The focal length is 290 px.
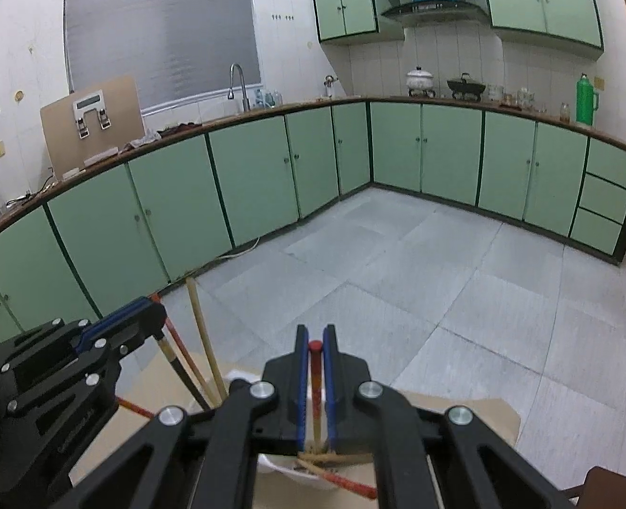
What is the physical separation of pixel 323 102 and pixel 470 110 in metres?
1.01

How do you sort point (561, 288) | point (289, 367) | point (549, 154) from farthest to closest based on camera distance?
point (549, 154) > point (561, 288) > point (289, 367)

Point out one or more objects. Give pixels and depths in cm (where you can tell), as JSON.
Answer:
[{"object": "beige table", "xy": [495, 417], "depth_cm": 28.2}, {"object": "red chopstick", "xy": [316, 379]}]

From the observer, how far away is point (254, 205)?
1.68 m

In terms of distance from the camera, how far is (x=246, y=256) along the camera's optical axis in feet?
5.57

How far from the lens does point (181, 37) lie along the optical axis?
1.41 meters

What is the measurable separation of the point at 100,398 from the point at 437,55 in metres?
2.76

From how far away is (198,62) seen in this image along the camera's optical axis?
1.58 meters

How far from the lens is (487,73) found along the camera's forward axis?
5.454 feet

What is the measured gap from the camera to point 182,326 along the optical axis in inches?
48.61

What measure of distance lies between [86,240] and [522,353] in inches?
76.41

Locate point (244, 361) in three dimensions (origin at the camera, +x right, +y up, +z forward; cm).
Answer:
(-26.6, -41.0, 104.2)

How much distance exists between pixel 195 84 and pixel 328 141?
104.0 centimetres

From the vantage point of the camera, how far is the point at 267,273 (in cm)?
152.6

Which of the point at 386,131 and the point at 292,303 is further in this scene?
the point at 386,131

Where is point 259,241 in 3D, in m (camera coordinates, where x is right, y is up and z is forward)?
(-0.344, 0.081, 1.836)

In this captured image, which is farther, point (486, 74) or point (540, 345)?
point (486, 74)

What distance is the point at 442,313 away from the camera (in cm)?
112.8
